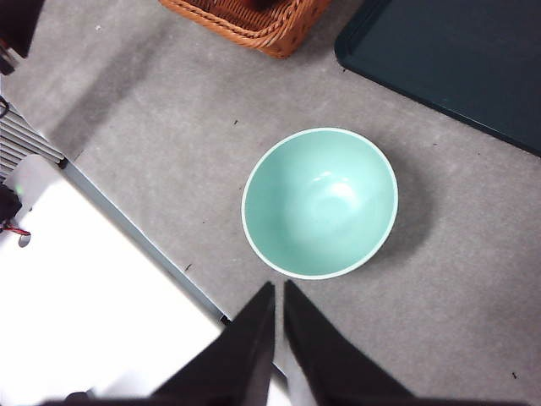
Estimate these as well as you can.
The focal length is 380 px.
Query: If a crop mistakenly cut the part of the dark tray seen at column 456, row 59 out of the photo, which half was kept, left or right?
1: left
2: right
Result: 1
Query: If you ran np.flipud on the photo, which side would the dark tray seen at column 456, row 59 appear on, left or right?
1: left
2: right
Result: 2
